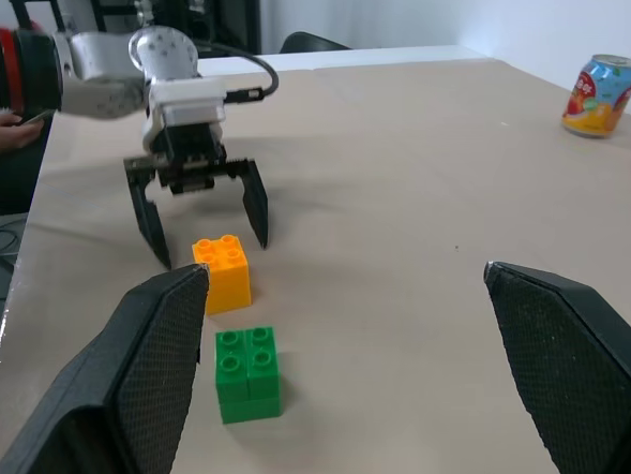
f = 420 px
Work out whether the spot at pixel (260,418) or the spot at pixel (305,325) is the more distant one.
the spot at pixel (305,325)
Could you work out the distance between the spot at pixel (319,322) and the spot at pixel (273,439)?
8.0 cm
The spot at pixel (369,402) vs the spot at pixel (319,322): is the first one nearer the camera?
yes
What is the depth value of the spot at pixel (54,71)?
29.5 cm
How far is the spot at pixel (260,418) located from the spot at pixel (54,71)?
27.5 cm
